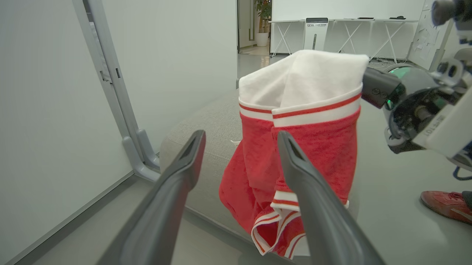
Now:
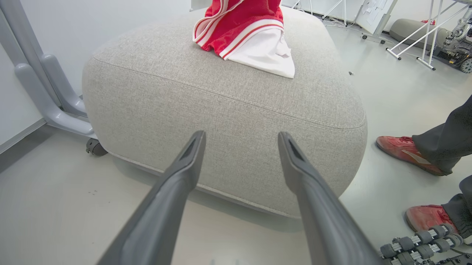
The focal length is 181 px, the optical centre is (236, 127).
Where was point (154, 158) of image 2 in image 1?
[198, 204]
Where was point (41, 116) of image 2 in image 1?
[132, 169]
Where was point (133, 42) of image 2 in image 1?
[189, 129]
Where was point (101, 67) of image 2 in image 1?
[170, 146]
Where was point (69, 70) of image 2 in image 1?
[151, 137]
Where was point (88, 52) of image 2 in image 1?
[163, 124]
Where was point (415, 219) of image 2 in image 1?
out of view
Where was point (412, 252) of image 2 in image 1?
out of view
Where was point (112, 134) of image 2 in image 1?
hidden
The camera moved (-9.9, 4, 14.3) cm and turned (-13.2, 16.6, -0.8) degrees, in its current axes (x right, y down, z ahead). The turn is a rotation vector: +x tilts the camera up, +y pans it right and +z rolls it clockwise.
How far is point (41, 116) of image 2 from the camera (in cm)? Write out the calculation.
Match in image 1: (132, 169)
Lens distortion: too large to triangulate
Depth by eye ≈ 48.0 cm
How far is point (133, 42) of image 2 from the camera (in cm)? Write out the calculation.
Match in image 1: (189, 129)
Lens distortion: small
With the camera's turn undone = (189, 129) rotated by (13.2, -16.6, 0.8) degrees = (124, 83)
Parallax in y = 83 − 42 = 41 px
Pixels from centre = 83 − 127 = -44 px
Depth = (focal length × move down − pixels from centre × move ahead) / parallax = (181 × 4 − (-44) × 14.3) / 41 = (724 − (-629.2)) / 41 = 1353.2 / 41 = 33.0 cm
